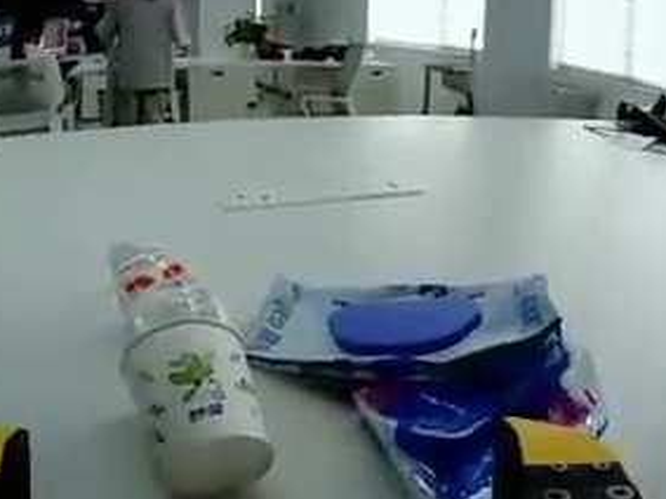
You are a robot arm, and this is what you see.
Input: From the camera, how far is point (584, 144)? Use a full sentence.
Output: Point (584, 144) has a depth from the camera of 1.19 metres.
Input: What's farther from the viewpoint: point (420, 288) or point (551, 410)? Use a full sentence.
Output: Between point (420, 288) and point (551, 410), the object deeper in the scene is point (420, 288).
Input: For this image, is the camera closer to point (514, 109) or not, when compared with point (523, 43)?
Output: Yes.
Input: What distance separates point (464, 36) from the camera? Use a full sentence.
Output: The distance from the camera to point (464, 36) is 3.55 metres.
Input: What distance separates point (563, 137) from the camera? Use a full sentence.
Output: From the lens, point (563, 137) is about 1.25 metres away.
